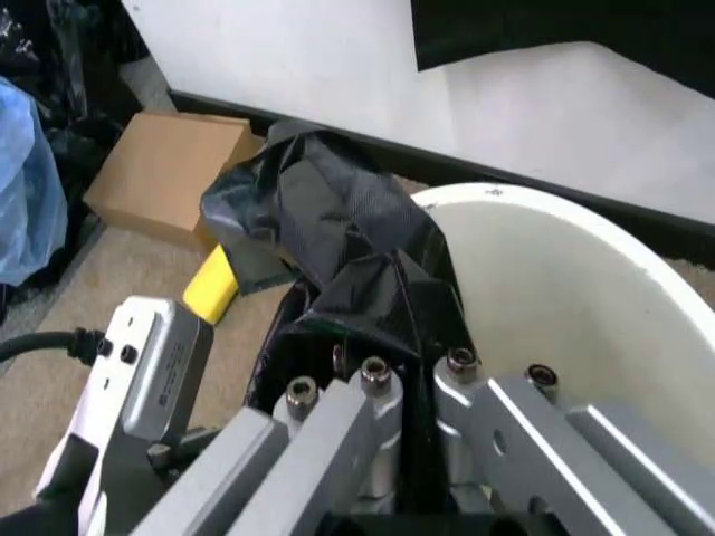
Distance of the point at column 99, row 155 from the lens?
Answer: Looks like 734 mm.
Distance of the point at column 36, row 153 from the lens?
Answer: Looks like 620 mm.
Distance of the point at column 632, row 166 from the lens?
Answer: Looks like 415 mm.
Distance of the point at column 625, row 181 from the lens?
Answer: Looks like 432 mm.
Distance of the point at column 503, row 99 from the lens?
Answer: Looks like 441 mm.
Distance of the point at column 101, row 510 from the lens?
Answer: Looks like 119 mm.
